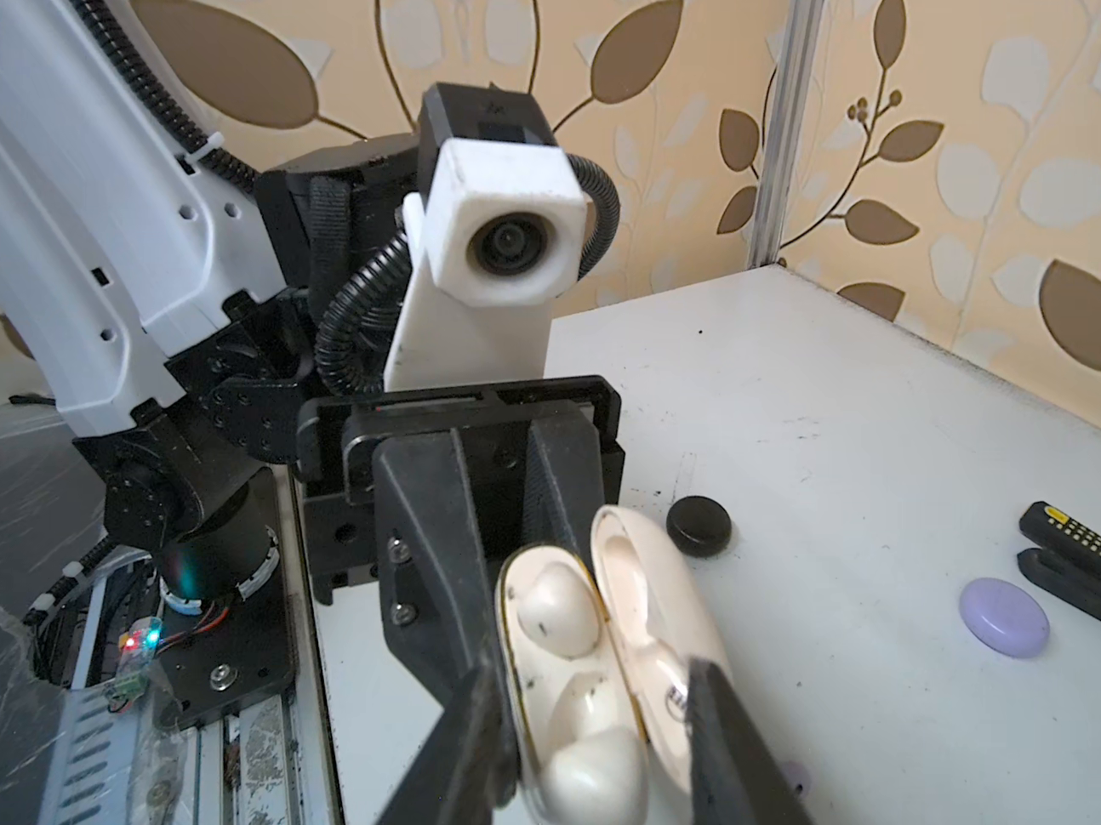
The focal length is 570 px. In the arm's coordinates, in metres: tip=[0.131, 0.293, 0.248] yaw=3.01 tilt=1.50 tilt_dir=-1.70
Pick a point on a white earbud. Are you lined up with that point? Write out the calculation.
White earbud: pixel (556, 614)
Going straight down, the gripper lands at: (582, 764)
Error right in the image ≈ -0.005 m
Error up in the image ≈ 0.022 m
Image right, in the arm's axes = (cos(yaw), sin(yaw)) = (cos(3.01), sin(3.01)) = (-0.991, 0.131)
Image up, in the arm's axes = (-sin(yaw), cos(yaw)) = (-0.131, -0.991)
Move = error right × image right + error up × image up = -0.005 × (-0.991, 0.131) + 0.022 × (-0.131, -0.991) = (0.002, -0.022) m
New position = tip + move = (0.131, 0.293) + (0.002, -0.022) = (0.133, 0.271) m
Distance to move = √(0.002² + (-0.022)²) = 0.022 m
Lined up (within 0.02 m)? 0.022 ≥ 0.02, so no
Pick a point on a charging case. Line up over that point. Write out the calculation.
Charging case: pixel (596, 702)
Going straight down, the gripper lands at: (582, 764)
Error right in the image ≈ 0.004 m
Error up in the image ≈ 0.011 m
Image right, in the arm's axes = (cos(yaw), sin(yaw)) = (cos(3.01), sin(3.01)) = (-0.991, 0.131)
Image up, in the arm's axes = (-sin(yaw), cos(yaw)) = (-0.131, -0.991)
Move = error right × image right + error up × image up = 0.004 × (-0.991, 0.131) + 0.011 × (-0.131, -0.991) = (-0.005, -0.010) m
New position = tip + move = (0.131, 0.293) + (-0.005, -0.010) = (0.126, 0.283) m
Distance to move = √((-0.005)² + (-0.010)²) = 0.011 m
Lined up to begin with (within 0.02 m)? 0.011 < 0.02, so yes
